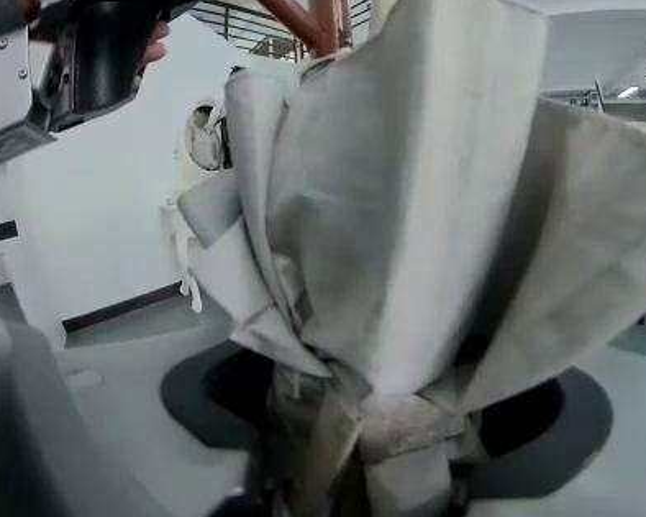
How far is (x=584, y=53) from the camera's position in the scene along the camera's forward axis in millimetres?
1301

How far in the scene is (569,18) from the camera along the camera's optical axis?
2.962 ft

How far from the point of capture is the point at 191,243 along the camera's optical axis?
185.0 centimetres

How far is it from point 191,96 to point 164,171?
686 mm

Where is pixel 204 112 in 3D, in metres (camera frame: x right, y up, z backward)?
(-1.109, 1.202, -1.917)

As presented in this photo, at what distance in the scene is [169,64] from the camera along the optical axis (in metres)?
1.535

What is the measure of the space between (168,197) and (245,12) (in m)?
3.678

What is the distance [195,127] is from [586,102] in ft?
12.936

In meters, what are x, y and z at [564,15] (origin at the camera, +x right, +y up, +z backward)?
(2.236, 2.251, -0.892)

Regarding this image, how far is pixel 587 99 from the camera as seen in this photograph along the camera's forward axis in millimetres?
1295

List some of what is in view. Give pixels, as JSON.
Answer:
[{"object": "umbrella", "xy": [415, 196]}]

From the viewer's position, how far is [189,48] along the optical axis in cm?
161.4

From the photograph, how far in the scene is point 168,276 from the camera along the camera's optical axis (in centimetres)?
187.6

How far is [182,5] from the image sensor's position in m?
0.105
